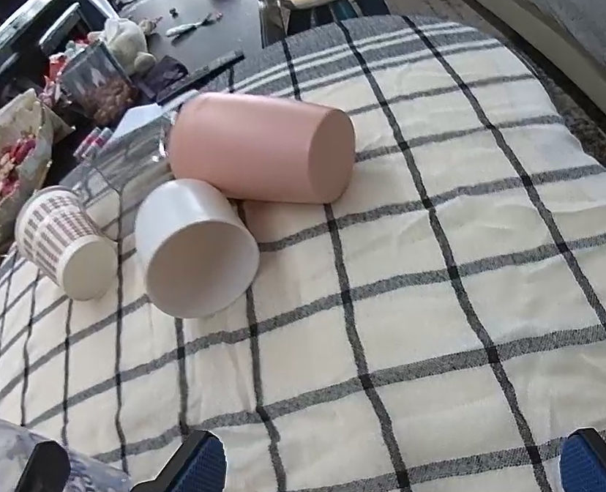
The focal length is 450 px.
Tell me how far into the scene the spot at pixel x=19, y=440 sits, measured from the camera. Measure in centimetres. 17 cm.
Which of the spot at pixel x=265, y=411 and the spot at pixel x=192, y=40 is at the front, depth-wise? The spot at pixel x=265, y=411.
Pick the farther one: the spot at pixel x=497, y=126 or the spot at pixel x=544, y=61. The spot at pixel x=544, y=61.
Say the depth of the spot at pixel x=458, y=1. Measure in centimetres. 136 cm.
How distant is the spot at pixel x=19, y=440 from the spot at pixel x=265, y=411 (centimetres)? 13 cm.
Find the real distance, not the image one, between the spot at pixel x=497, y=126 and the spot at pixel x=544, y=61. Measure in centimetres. 99 cm.
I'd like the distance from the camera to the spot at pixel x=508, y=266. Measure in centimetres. 21 cm.
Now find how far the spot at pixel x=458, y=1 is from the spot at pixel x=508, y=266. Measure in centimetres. 151 cm.
